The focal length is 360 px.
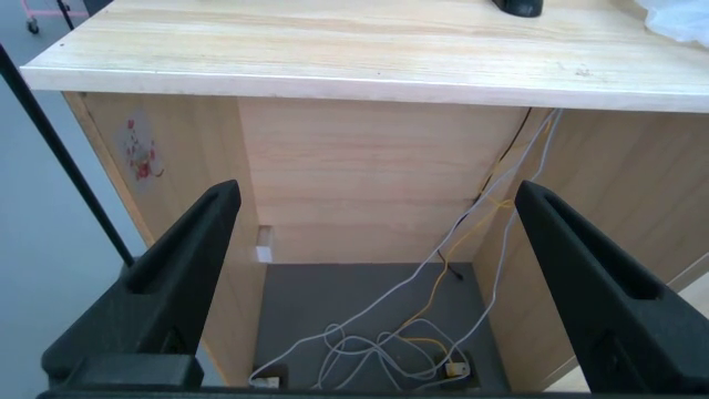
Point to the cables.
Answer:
(380, 348)

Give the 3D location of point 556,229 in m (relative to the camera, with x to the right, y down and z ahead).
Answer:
(0.060, 0.007, 0.111)

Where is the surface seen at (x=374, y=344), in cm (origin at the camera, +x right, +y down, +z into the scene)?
(6.6, 42.0, 114.5)

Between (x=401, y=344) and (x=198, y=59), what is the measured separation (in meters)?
1.050

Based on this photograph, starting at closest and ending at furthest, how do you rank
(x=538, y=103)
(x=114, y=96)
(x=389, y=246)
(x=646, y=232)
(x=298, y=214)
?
(x=538, y=103) < (x=114, y=96) < (x=646, y=232) < (x=298, y=214) < (x=389, y=246)

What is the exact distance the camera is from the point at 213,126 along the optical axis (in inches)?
26.40

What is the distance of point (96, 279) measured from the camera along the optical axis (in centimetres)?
118.3

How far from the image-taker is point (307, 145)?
93.9cm

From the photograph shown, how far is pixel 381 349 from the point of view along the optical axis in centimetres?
113.5

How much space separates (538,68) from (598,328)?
0.291 meters

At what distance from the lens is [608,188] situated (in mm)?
736

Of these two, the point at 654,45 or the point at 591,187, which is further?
the point at 591,187

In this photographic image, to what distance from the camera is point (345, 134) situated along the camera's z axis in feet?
3.019

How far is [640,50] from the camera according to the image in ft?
1.233

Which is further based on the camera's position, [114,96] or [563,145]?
[563,145]

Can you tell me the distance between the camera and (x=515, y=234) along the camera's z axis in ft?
3.469

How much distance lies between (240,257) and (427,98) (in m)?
0.723

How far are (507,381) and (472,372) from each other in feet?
0.349
